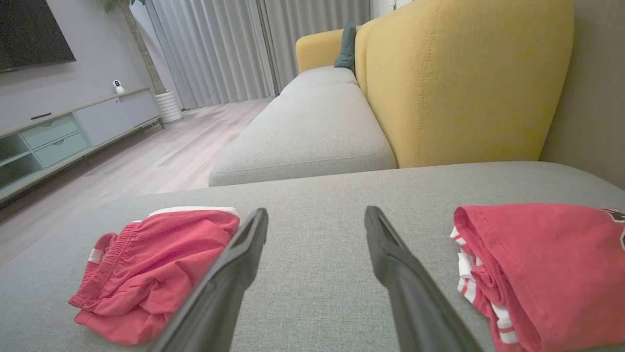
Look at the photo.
> camera to the surface at 285,28 distance pls
(Unit: m)
3.235m.
> Of the surface at 124,155 and the surface at 472,132, which one is farther from the camera?
The surface at 124,155.
> Tell me if the surface at 480,300 is farther away than the surface at 400,122. (yes/no)
No.
> Depth reading at the surface at 252,193? (Unit: m)
0.470m.
